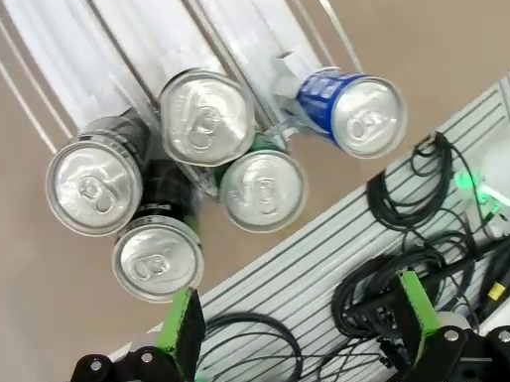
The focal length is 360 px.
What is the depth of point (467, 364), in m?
0.09
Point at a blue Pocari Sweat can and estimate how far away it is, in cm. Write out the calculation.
Position in the image: (357, 110)
Endpoints: (331, 140), (376, 78)
Size in the image = √((376 − 331)² + (140 − 78)²) = 77 px
Actual size ≈ 4.7 cm
Distance from the camera = focal length × actual size / size in the image = 360 × 4.7 / 77 = 22.0 cm
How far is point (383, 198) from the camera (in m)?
0.58
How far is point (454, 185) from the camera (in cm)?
63.8
